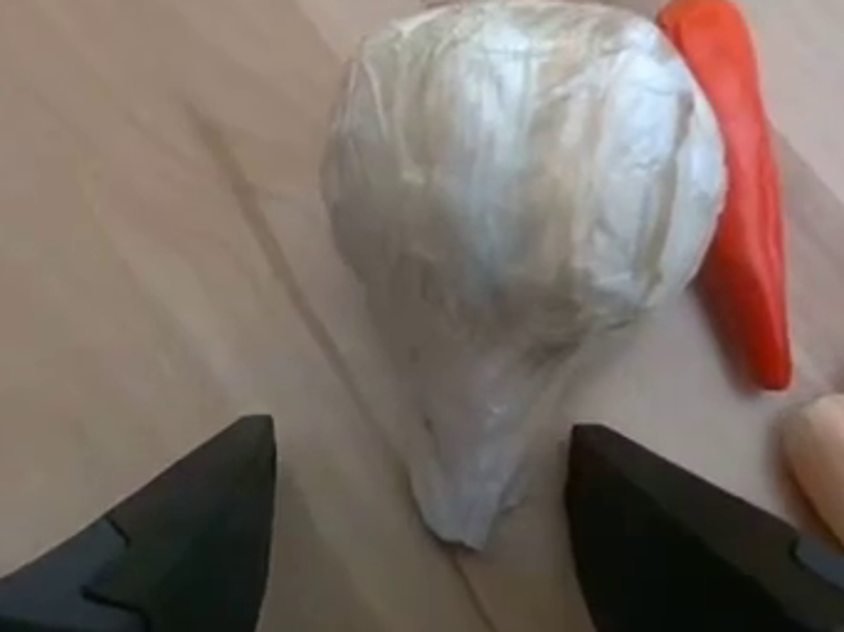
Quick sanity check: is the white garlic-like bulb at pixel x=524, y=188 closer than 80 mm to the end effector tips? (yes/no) yes
